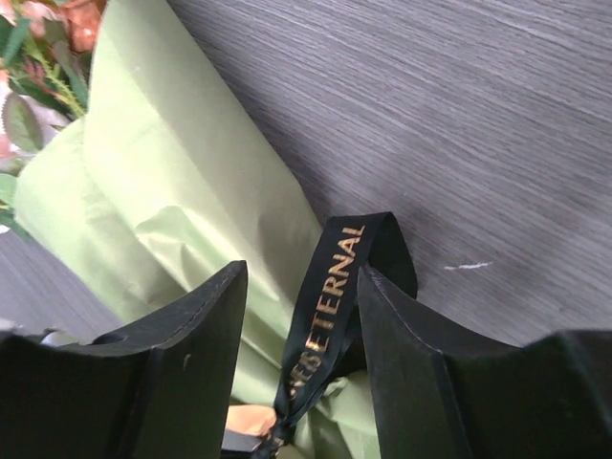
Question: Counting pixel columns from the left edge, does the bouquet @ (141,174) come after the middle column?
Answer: no

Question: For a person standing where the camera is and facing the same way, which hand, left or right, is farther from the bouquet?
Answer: right

